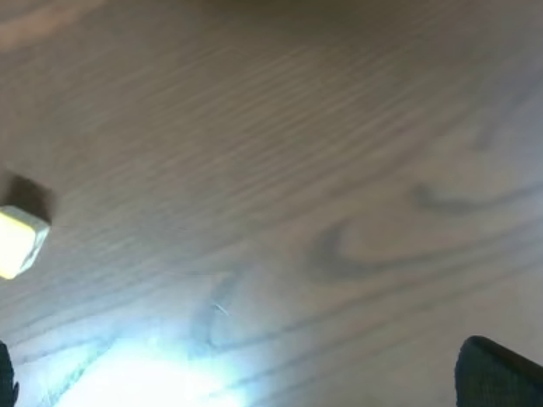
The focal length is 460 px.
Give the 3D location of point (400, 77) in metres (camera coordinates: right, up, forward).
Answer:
(0.082, 0.081, 0.301)

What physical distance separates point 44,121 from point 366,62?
0.204 metres

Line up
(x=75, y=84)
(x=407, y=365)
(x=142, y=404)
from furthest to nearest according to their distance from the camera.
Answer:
(x=407, y=365)
(x=142, y=404)
(x=75, y=84)

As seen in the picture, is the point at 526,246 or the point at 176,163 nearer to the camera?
the point at 176,163

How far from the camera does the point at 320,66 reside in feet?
0.956

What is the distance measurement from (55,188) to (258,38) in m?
0.156

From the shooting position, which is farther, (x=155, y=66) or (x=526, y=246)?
(x=526, y=246)

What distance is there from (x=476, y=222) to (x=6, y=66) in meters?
0.315

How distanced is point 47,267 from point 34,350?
5.4 centimetres

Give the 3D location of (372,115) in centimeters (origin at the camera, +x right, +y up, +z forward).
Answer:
(6.4, 5.6, 30.0)

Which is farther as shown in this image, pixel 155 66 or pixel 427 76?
pixel 427 76

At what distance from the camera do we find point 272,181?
291 mm

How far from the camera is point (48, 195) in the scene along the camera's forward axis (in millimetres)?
267

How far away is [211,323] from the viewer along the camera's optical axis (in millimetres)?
290

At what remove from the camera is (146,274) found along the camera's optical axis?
11.05 inches

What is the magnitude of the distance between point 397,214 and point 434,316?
0.075m

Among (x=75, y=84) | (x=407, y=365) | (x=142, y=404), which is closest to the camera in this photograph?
(x=75, y=84)

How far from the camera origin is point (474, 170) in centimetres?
31.5

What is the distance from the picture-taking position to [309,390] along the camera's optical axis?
0.305 m

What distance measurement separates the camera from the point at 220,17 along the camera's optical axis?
0.278 m

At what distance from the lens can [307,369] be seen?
304 mm

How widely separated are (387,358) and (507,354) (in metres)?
0.243

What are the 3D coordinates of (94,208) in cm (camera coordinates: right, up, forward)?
(-10.9, -0.3, 27.2)
